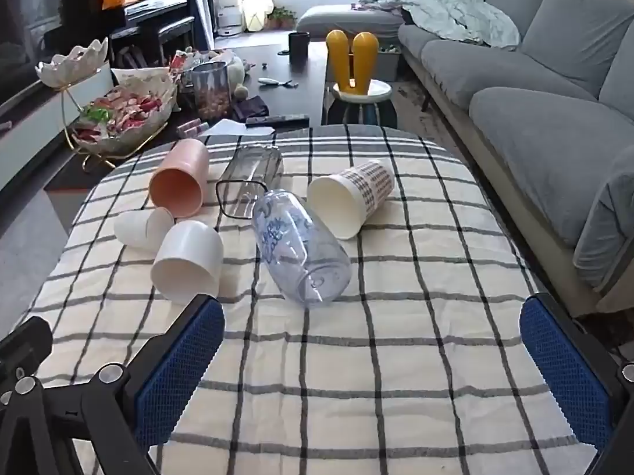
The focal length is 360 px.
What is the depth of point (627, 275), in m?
0.52
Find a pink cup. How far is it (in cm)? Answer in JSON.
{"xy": [177, 184], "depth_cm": 40.9}
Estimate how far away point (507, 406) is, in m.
0.24
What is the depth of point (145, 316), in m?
0.29
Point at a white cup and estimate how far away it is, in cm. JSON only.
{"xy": [187, 265], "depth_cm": 27.9}
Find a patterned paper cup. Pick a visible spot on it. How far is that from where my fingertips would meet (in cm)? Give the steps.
Where the fingertips would meet: pixel (374, 293), depth ≈ 12.9 cm
Patterned paper cup: pixel (345, 197), depth ≈ 36.9 cm
Forward = object depth - fingertip depth = 36.9 - 12.9 = 24.0 cm
Right of the fingertips ≈ -2.8 cm
Down from the fingertips ≈ -3.4 cm
Total distance = √(forward² + right² + down²) = √(24.0² + (-2.8)² + (-3.4)²) = 24.4 cm
